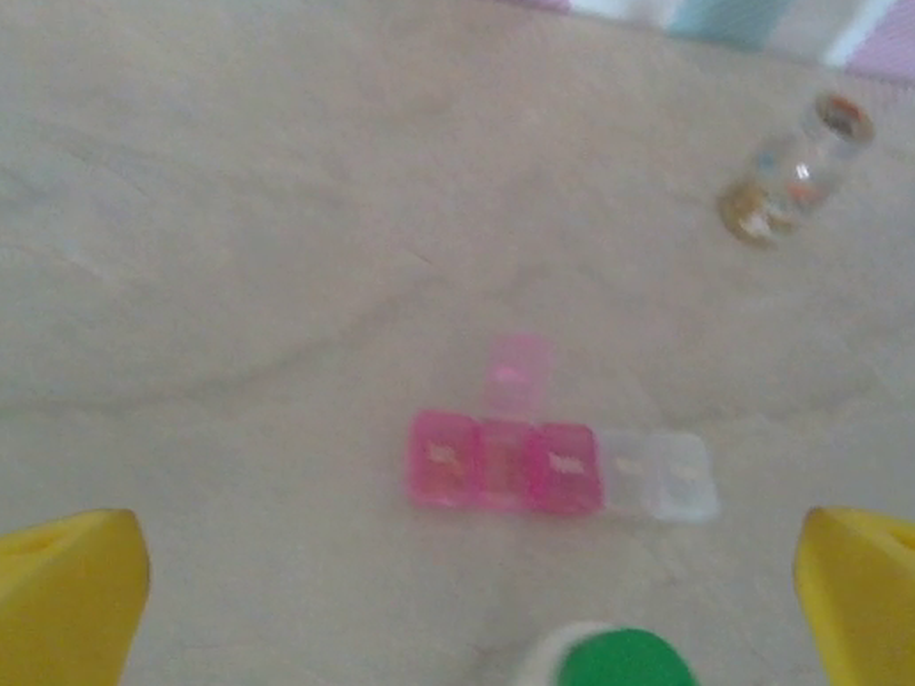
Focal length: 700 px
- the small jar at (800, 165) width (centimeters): 4.9
